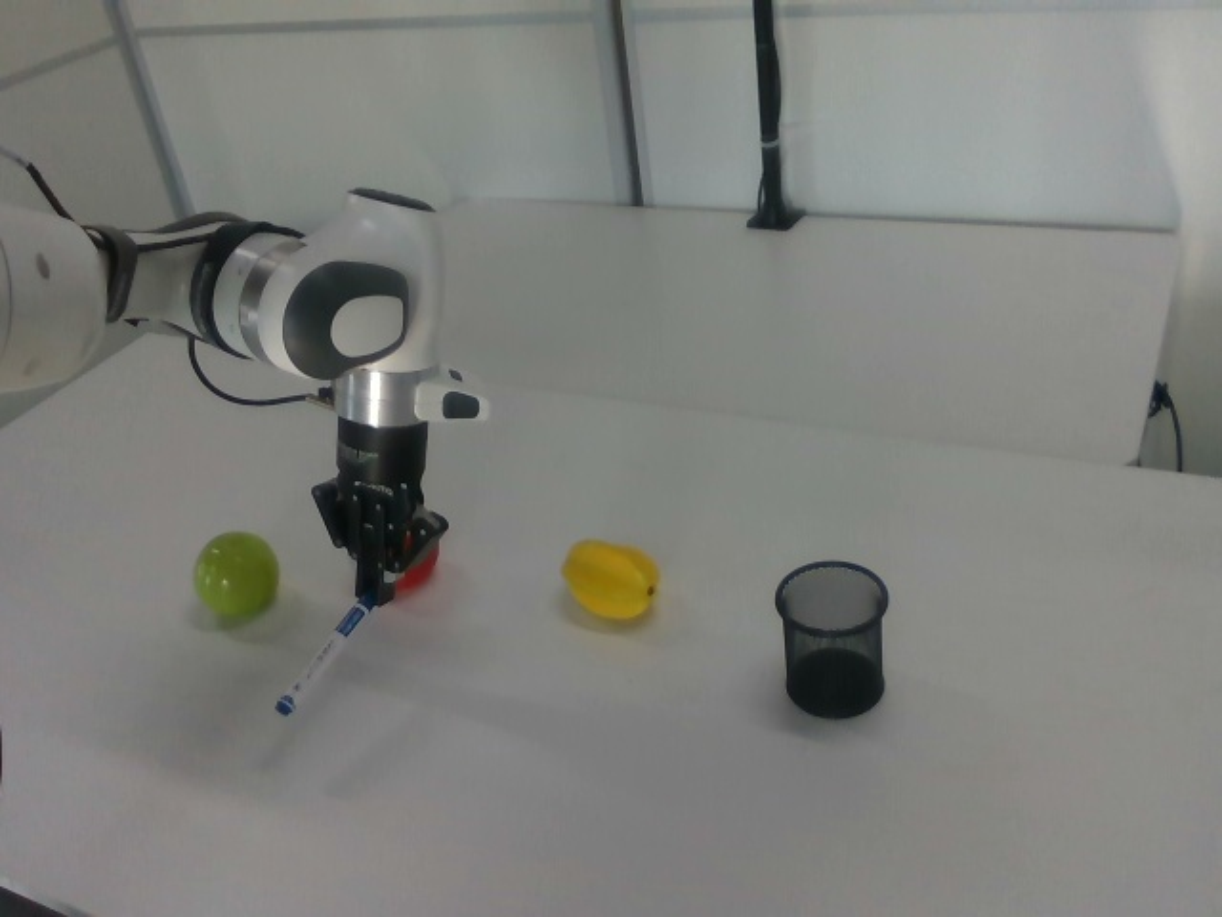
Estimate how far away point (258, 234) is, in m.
0.868
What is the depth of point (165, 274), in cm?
84.5
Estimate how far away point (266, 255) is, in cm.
84.0
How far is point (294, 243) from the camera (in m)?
0.852
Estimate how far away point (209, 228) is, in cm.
87.9
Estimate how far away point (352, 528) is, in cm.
101.0
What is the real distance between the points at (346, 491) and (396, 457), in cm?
7.9
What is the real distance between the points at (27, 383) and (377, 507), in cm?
35.9
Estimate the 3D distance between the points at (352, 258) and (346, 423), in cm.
16.7
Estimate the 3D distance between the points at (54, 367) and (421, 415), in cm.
33.1
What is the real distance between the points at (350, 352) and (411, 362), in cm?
8.7
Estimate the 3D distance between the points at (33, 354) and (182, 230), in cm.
26.1
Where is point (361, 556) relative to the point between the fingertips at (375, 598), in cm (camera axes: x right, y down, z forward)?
-0.8, -4.0, -2.0
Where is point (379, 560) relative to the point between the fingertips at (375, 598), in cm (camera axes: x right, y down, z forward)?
1.0, -3.7, -3.2
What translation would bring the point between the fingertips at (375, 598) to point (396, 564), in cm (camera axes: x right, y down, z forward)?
2.7, -3.5, -4.3
